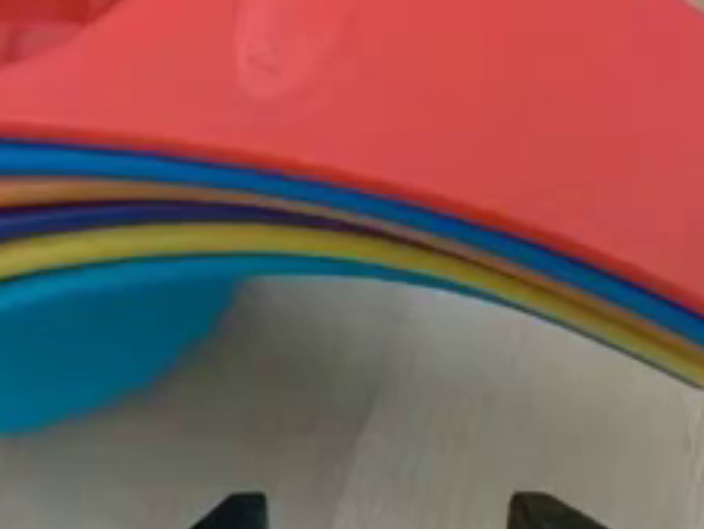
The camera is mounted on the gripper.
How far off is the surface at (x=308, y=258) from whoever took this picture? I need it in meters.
Looks like 0.095 meters.
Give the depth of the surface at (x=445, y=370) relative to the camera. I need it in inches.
Looks like 6.1 inches.
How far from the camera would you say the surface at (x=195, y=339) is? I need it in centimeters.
I'd say 14.7 centimeters.
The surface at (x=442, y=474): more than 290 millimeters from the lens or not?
No
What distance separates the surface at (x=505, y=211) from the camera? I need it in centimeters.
Around 9.2 centimeters.
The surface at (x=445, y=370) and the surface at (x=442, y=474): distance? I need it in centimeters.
Best guess: 1.6 centimeters.
